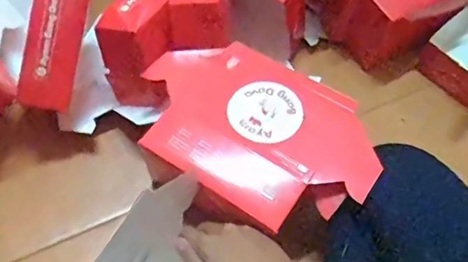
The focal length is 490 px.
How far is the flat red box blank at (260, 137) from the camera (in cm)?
55.2
